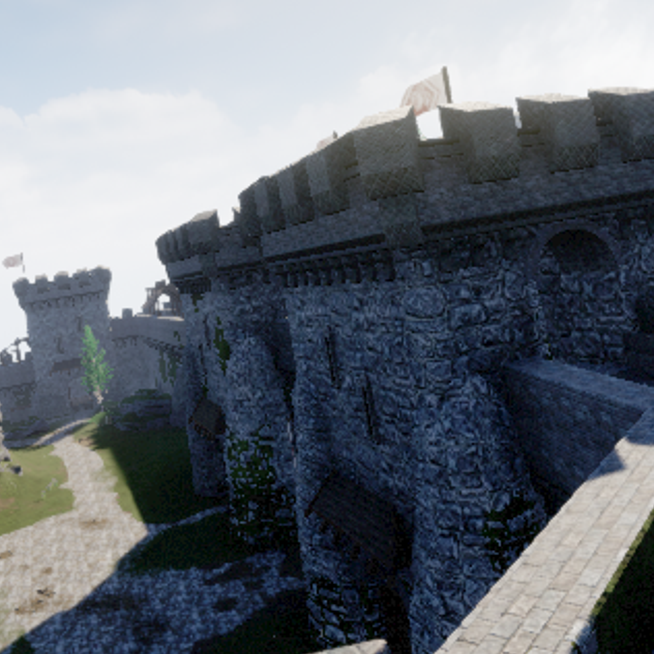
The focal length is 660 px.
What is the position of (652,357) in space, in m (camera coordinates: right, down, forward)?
(8.46, 0.58, 19.49)

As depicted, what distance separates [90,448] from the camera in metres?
60.1

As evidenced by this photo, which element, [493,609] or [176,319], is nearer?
[493,609]

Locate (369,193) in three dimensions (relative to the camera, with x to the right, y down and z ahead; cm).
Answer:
(100, -347, 1684)

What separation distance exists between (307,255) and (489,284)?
21.3 ft

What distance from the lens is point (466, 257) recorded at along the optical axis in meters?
18.1

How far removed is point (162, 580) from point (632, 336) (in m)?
23.7

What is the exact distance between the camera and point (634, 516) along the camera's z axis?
28.4 ft

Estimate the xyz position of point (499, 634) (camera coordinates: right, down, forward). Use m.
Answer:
(1.44, 2.63, 6.59)

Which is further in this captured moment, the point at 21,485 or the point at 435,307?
the point at 21,485

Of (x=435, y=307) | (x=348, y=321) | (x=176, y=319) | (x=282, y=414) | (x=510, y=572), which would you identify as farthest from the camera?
(x=176, y=319)

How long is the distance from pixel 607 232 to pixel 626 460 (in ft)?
36.4

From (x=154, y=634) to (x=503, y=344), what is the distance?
19.2 m

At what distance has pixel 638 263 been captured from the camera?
2045 cm

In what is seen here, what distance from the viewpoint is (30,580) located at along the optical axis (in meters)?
33.4

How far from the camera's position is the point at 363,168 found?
54.4ft

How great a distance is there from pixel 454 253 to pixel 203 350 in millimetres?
25522

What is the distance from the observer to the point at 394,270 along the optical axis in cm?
1827

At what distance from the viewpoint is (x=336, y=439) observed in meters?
24.3

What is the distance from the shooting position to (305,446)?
25.8 metres

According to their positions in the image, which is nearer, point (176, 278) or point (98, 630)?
point (98, 630)

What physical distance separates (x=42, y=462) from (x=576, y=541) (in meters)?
55.7

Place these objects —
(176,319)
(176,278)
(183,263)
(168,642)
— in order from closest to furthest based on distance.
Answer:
(168,642) < (183,263) < (176,278) < (176,319)
